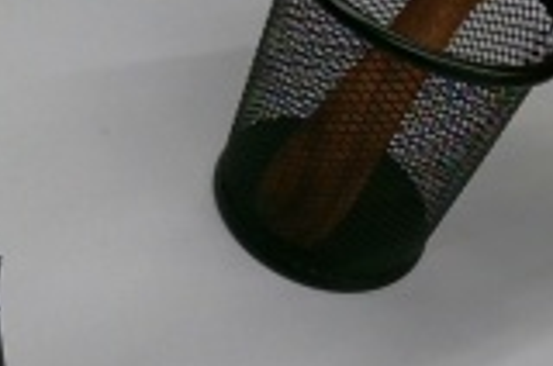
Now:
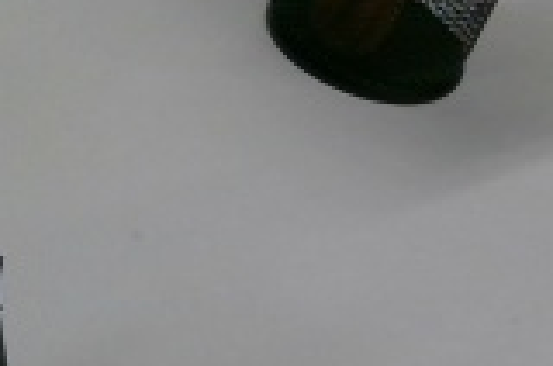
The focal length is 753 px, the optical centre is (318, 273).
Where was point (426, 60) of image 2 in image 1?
[386, 237]
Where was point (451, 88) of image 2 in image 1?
[409, 269]
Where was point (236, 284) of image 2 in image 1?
out of view
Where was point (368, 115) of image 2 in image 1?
[316, 303]
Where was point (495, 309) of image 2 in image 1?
out of view
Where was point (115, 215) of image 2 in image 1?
out of view
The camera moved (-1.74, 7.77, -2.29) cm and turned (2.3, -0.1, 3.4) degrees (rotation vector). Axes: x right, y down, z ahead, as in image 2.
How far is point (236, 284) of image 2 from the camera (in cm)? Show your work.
Match in image 1: out of view, so can't triangulate
Depth: about 20.3 cm
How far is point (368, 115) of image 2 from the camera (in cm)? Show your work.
Match in image 1: (316, 303)
Lens distortion: small
Without the rotation = (316, 303) rotated by (-2.3, 0.1, -3.4) degrees = (320, 333)
Parallax in y = 333 - 115 = 218 px
Pixels from centre = 333 - 273 = 60 px
Depth = (focal length * move down - pixels from centre * move ahead) / parallax = (753 * 7.77 - 60 * (-2.29)) / 218 = (5850.81 - (-137.4)) / 218 = 5988.21 / 218 = 27.5 cm
